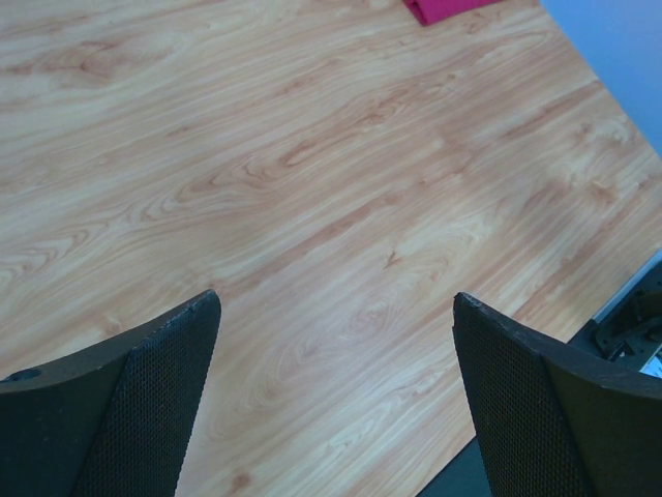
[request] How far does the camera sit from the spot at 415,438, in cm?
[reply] 40.3cm
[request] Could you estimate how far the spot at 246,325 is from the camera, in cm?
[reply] 39.0cm
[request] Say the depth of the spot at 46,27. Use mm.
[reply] 421mm
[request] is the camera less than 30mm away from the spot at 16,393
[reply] nope
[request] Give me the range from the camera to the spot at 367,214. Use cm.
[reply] 46.2cm
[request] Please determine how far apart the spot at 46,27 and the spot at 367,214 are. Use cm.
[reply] 39.5cm
